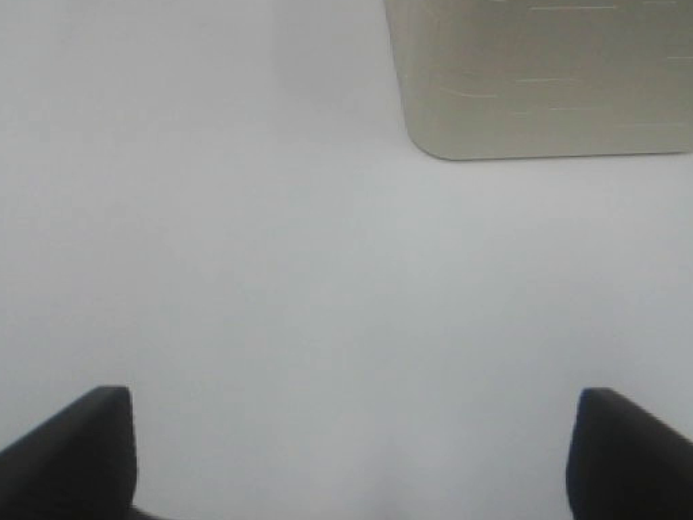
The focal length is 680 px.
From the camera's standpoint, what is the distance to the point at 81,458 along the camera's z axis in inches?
3.84

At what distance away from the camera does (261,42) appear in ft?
1.69

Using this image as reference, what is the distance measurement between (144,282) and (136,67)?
183 mm

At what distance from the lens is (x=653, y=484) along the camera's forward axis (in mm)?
93

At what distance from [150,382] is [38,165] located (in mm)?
176

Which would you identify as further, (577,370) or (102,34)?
(102,34)

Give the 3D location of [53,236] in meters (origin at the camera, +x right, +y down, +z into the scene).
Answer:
(-0.179, -0.014, 0.418)

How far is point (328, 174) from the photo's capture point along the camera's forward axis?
45.0 centimetres

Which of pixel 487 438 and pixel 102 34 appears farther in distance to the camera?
pixel 102 34

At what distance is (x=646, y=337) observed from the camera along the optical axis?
38.8 centimetres

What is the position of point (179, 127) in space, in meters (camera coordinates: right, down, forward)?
(-0.114, -0.090, 0.466)

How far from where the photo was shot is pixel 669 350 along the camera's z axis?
38.4 cm

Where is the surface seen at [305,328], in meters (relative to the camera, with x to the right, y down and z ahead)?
(-0.024, 0.039, 0.388)

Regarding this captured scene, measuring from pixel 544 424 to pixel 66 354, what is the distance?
262 mm

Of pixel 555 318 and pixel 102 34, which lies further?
pixel 102 34

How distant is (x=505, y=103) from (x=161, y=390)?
0.835ft

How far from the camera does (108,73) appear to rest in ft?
1.61

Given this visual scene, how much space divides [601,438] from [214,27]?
1.586 feet

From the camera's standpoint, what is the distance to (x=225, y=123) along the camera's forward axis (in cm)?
47.0

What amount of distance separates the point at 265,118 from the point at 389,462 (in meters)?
0.25

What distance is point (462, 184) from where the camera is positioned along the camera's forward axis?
447 mm
